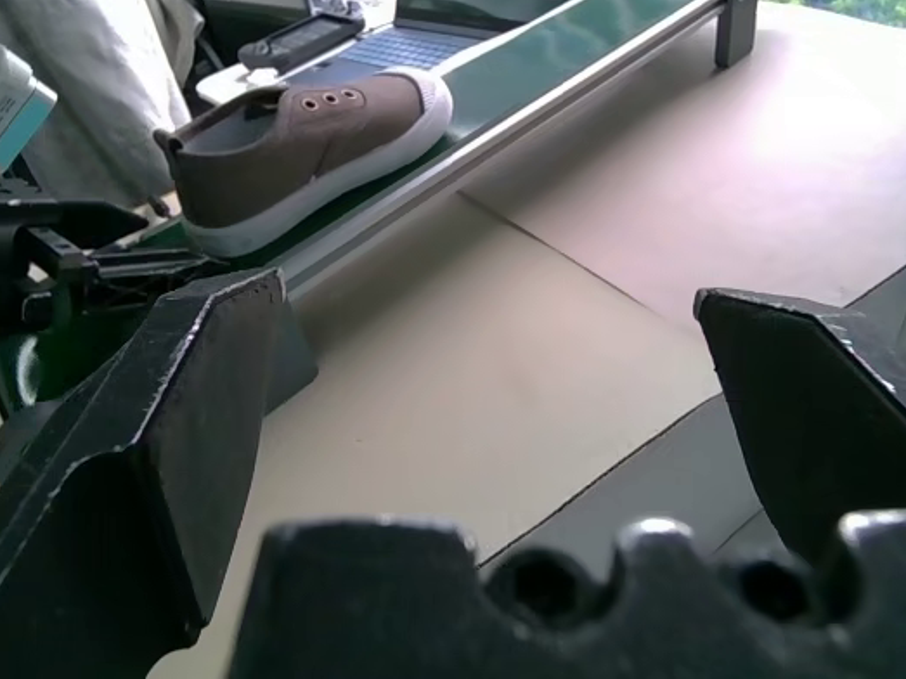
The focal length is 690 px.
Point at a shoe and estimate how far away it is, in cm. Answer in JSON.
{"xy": [305, 142], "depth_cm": 33.4}
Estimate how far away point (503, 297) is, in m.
0.353
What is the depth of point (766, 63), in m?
0.483
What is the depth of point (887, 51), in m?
0.465
